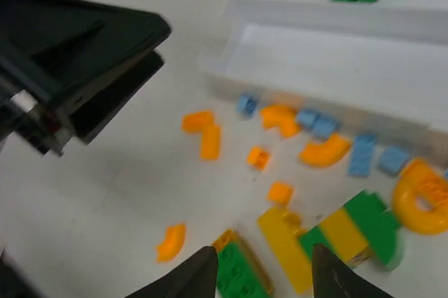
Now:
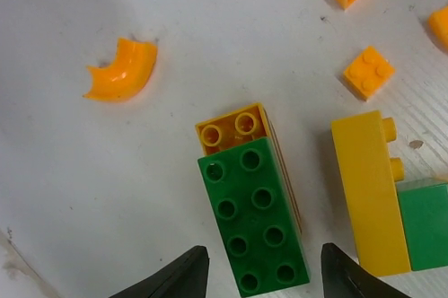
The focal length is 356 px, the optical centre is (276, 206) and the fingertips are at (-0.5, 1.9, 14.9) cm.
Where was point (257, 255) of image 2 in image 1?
out of view
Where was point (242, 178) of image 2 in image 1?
[223, 265]
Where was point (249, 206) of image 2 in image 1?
[229, 279]
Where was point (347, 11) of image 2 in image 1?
[264, 171]
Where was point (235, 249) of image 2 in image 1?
out of view
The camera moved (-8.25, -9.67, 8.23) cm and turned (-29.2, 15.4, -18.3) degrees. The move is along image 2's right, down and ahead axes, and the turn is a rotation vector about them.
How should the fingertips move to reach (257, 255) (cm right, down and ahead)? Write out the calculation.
Match in image 1: out of view, so can't triangulate
Estimated depth: about 14.8 cm
Right of the camera = (x - centre x) * depth / focal length = (257 - 276) * 14.8 / 356 = -0.8 cm
Down from the camera = (y - centre y) * depth / focal length = (255 - 206) * 14.8 / 356 = 2.0 cm
From the fingertips = (right, down, depth) - fingertips = (-0.8, 2.0, 14.8) - (-0.5, 1.9, 14.9) = (-0.3, 0.1, -0.1) cm
Between the fingers? yes
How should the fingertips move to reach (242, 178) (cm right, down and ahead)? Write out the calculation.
Match in image 1: (223, 265)
Lens distortion: small
With the camera's turn undone = (223, 265) rotated by (29.2, -15.4, 18.3) degrees = (124, 36)
Disparity in y = 36 - 178 = -142 px
Pixels from centre = 36 - 206 = -170 px
Depth = (focal length * move down - pixels from centre * move ahead) / disparity = (356 * (-9.67) - (-170) * 8.23) / (-142) = (-3442.52 - (-1399.1)) / (-142) = -2043.42 / (-142) = 14.4 cm
Right of the camera = (x - centre x) * depth / focal length = (242 - 276) * 14.4 / 356 = -1.4 cm
Down from the camera = (y - centre y) * depth / focal length = (178 - 206) * 14.4 / 356 = -1.1 cm
From the fingertips = (right, down, depth) - fingertips = (-1.4, -1.1, 14.4) - (-0.5, 1.9, 14.9) = (-0.9, -3.0, -0.5) cm
Between the fingers? no
